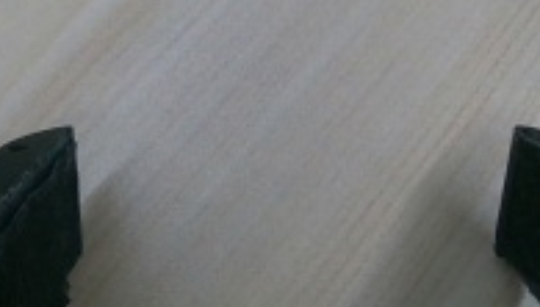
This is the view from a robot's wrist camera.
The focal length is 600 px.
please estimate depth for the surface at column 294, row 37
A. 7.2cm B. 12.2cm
B
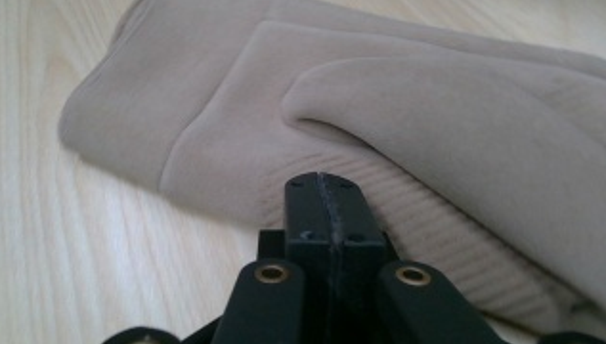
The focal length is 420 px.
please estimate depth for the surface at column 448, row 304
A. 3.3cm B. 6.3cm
B
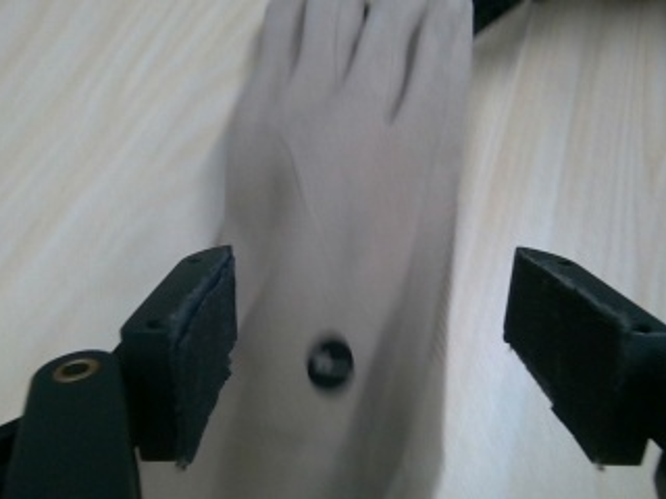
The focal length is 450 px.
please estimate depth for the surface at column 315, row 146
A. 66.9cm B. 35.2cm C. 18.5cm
C
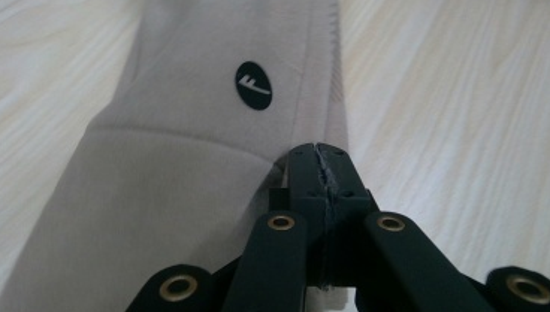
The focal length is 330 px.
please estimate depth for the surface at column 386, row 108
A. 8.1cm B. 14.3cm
B
